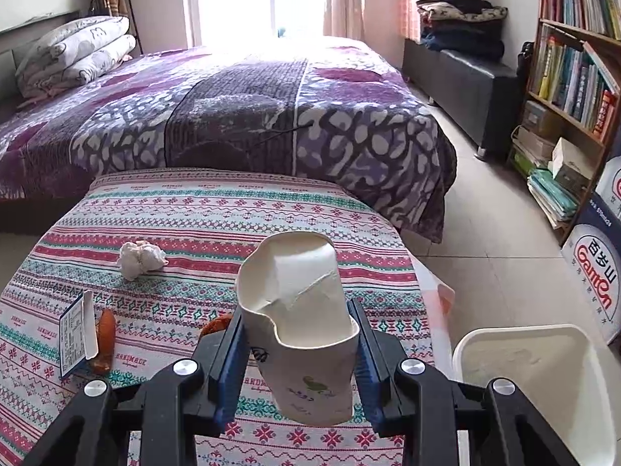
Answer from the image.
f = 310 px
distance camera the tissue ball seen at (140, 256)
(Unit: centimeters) 33.5 cm
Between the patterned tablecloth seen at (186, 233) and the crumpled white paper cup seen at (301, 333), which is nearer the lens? the crumpled white paper cup
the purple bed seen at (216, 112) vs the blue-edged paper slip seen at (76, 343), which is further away the purple bed
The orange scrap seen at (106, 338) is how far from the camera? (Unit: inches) 10.4 in
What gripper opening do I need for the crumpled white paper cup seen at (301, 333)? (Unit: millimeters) 36 mm
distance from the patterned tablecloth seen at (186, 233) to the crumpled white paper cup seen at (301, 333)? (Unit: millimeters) 338 mm
